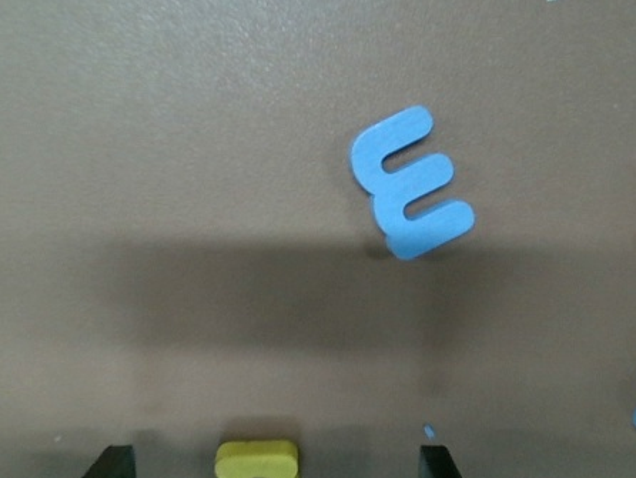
(1) Along the viewing direction, how far away is the point at (110, 313)?
Solution: About 155 mm
(2) Tell me the distance from the camera to the point at (29, 224).
Solution: About 150 mm
(3) Estimate depth: the point at (196, 401).
Solution: About 161 mm
(4) how far away is the point at (615, 60) from the camera in this shot
Solution: About 151 mm
